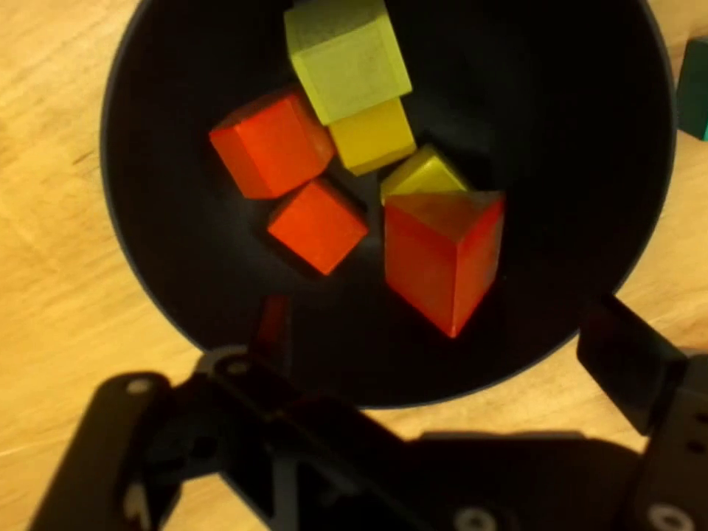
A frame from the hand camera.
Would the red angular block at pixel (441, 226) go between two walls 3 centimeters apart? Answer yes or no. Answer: no
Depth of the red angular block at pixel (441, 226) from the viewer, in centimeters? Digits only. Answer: 19
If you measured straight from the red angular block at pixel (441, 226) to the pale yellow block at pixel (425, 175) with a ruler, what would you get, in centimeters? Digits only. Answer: 3
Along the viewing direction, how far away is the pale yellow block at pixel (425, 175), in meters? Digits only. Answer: 0.21
